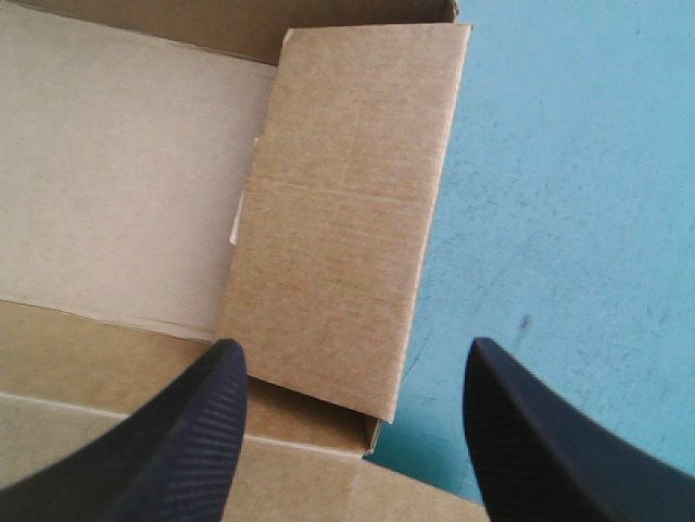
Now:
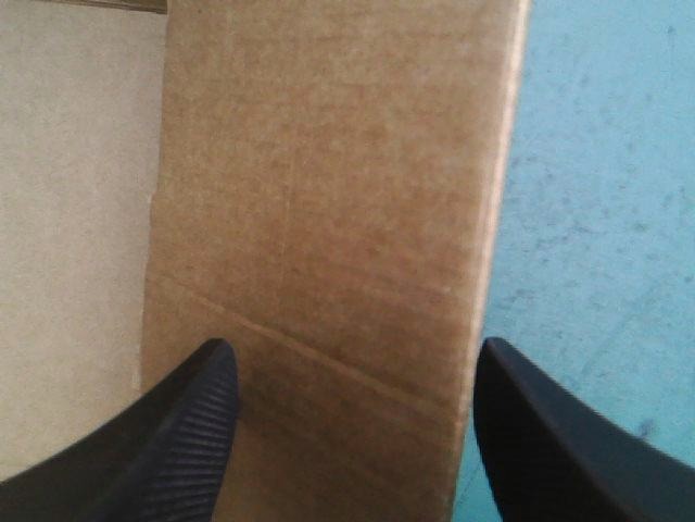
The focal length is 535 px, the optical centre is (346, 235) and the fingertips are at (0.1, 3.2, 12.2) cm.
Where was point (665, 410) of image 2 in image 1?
[536, 309]
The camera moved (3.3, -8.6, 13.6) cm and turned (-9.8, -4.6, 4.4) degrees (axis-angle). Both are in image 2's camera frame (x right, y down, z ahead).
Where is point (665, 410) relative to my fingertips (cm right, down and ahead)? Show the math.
Same point in image 1: (536, 309)
Lens distortion: small
With the camera's turn undone = (536, 309) rotated by (9.8, 4.6, -4.4) degrees = (586, 201)
Shift in y = 201 - 410 = -209 px
Pixels from centre = 201 - 235 = -34 px
Depth = (focal length · move down - pixels from centre · move ahead) / shift = (535 · (-8.6) - (-34) · 13.6) / (-209) = (-4601 - (-462.4)) / (-209) = -4138.6 / (-209) = 19.8 cm
Right of the camera = (x - centre x) · depth / focal length = (665 - 346) · 19.8 / 535 = 11.8 cm
Down from the camera = (y - centre y) · depth / focal length = (410 - 235) · 19.8 / 535 = 6.5 cm
From the fingertips = (right, down, depth) - fingertips = (11.8, 6.5, 19.8) - (0.1, 3.2, 12.2) = (11.7, 3.3, 7.6) cm
Between the fingers? no
